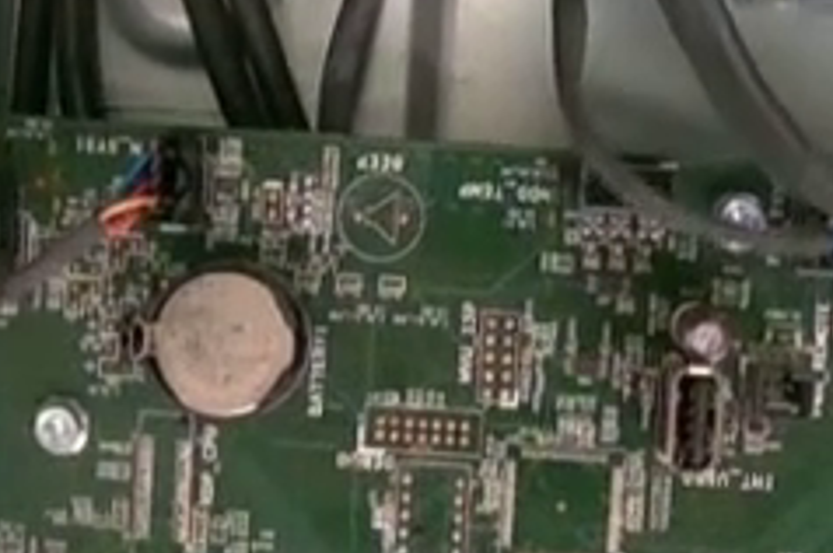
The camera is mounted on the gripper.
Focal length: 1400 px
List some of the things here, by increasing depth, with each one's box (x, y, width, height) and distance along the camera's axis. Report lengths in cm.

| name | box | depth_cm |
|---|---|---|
| metal screw | [714, 192, 56, 42] | 19.5 |
| metal screw | [32, 399, 59, 59] | 19.7 |

